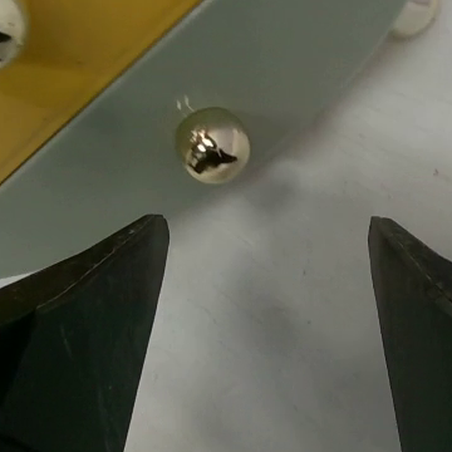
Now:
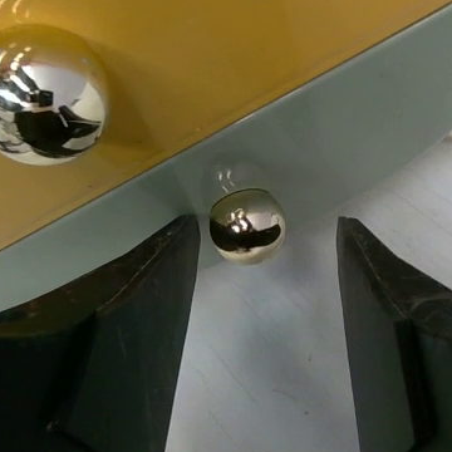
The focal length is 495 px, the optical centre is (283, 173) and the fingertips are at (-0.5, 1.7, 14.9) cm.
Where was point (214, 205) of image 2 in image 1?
[176, 129]
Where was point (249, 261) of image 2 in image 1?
[216, 176]
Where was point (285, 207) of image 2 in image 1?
[246, 125]
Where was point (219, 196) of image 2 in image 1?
[180, 119]
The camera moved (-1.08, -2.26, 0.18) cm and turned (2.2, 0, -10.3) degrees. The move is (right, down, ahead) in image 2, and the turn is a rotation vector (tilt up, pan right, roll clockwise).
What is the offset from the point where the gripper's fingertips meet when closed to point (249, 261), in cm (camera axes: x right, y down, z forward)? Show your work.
In image 1: (216, 176)
Lens distortion: small
With the camera's turn undone = (216, 176) rotated by (-2.2, 0, 10.3) degrees = (215, 183)
Disparity in y = 183 - 261 = -78 px
Pixels from centre = 183 - 173 = 10 px
Depth = (focal length · move down - pixels from centre · move ahead) / disparity = (495 · (-2.26) - 10 · 0.18) / (-78) = (-1118.7 - 1.8) / (-78) = -1120.5 / (-78) = 14.4 cm
Right of the camera = (x - centre x) · depth / focal length = (249 - 283) · 14.4 / 495 = -1.0 cm
Down from the camera = (y - centre y) · depth / focal length = (261 - 173) · 14.4 / 495 = 2.6 cm
Offset = (right, down, depth) - fingertips = (-1.0, 2.6, 14.4) - (-0.5, 1.7, 14.9) = (-0.5, 0.9, -0.5) cm
Between the fingers? yes
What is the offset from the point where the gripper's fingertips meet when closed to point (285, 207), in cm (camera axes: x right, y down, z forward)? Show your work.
In image 1: (246, 125)
Lens distortion: small
With the camera's turn undone = (246, 125) rotated by (-2.2, 0, 10.3) degrees = (254, 138)
Disparity in y = 138 - 207 = -69 px
Pixels from centre = 138 - 173 = -35 px
Depth = (focal length · move down - pixels from centre · move ahead) / disparity = (495 · (-2.26) - (-35) · 0.18) / (-69) = (-1118.7 - (-6.3)) / (-69) = -1112.4 / (-69) = 16.1 cm
Right of the camera = (x - centre x) · depth / focal length = (285 - 283) · 16.1 / 495 = 0.1 cm
Down from the camera = (y - centre y) · depth / focal length = (207 - 173) · 16.1 / 495 = 1.1 cm
Offset = (right, down, depth) - fingertips = (0.1, 1.1, 16.1) - (-0.5, 1.7, 14.9) = (0.6, -0.6, 1.2) cm
Between the fingers? maybe
